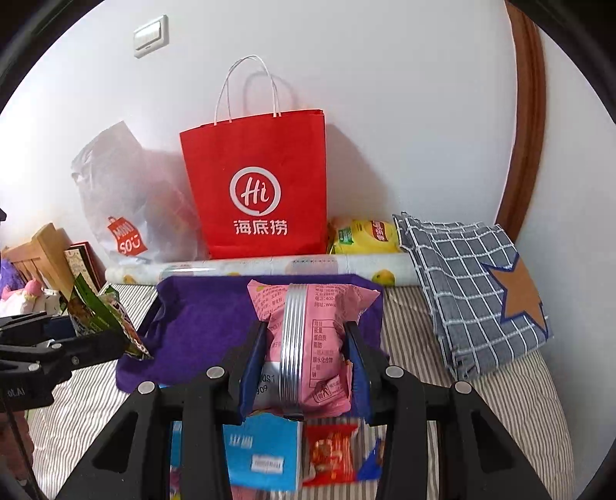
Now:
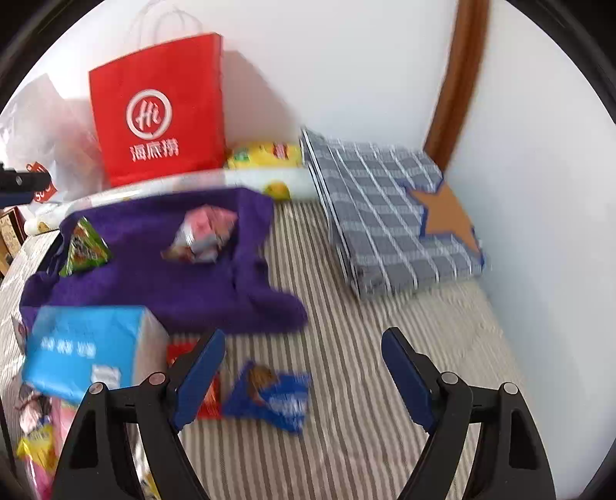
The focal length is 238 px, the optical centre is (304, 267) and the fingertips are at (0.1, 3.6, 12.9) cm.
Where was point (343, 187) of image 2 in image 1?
[445, 281]
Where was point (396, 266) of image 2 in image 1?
[484, 351]
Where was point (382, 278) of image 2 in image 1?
[474, 363]
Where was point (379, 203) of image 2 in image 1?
[469, 288]
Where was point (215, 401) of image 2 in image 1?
[350, 471]
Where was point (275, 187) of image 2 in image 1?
[382, 274]
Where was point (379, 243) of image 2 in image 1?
[471, 331]
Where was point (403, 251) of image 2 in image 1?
[489, 337]
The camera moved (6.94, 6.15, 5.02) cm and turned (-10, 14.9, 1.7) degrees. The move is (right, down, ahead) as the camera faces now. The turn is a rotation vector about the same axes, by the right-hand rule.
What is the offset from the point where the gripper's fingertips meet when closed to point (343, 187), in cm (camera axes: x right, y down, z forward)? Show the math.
Match in image 1: (445, 281)
Lens distortion: too large to triangulate
Estimated depth ≈ 29.2 cm
Right of the camera ≈ 5.2 cm
Down from the camera ≈ -10.3 cm
From the fingertips = (right, down, depth) − fingertips = (5.2, -10.3, 29.2) − (0.1, 3.6, 12.9) = (5.1, -13.9, 16.3) cm
Between the fingers? no
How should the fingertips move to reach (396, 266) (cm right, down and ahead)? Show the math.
Match in image 1: (484, 351)
Lens distortion: too large to triangulate
Estimated depth ≈ 25.4 cm
Right of the camera ≈ 10.4 cm
Down from the camera ≈ -0.1 cm
From the fingertips = (right, down, depth) − fingertips = (10.4, -0.1, 25.4) − (0.1, 3.6, 12.9) = (10.3, -3.7, 12.5) cm
Between the fingers? no
